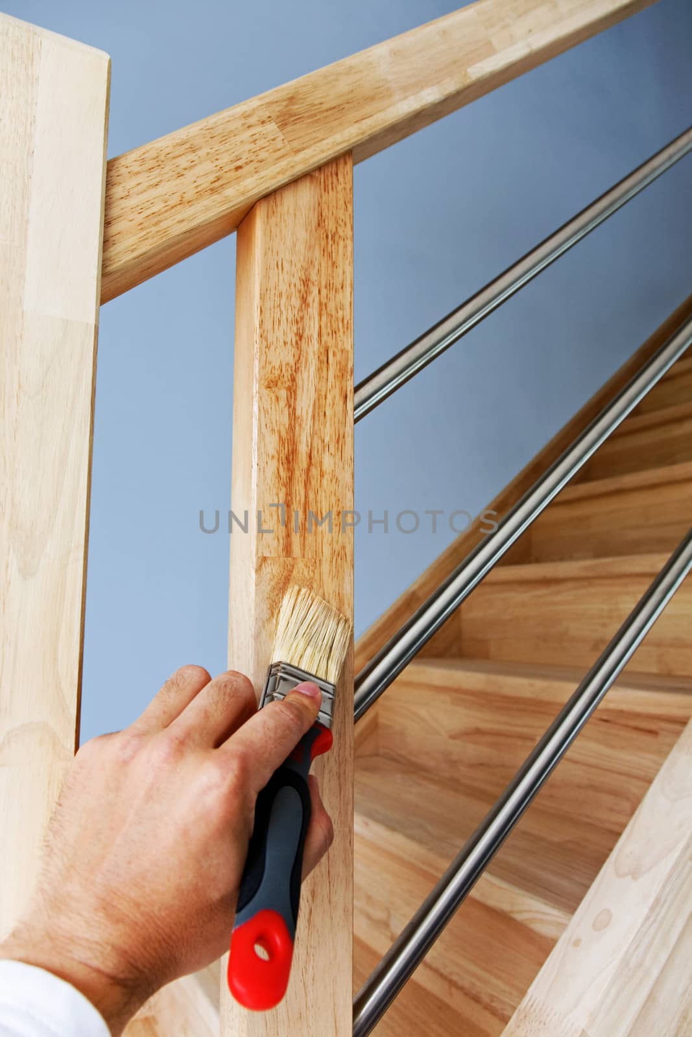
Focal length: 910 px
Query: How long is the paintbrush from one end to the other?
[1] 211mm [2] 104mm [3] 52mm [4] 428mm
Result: [1] 211mm
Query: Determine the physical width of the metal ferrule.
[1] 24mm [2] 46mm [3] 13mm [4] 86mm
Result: [2] 46mm
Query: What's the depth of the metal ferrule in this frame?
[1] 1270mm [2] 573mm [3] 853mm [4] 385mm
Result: [2] 573mm
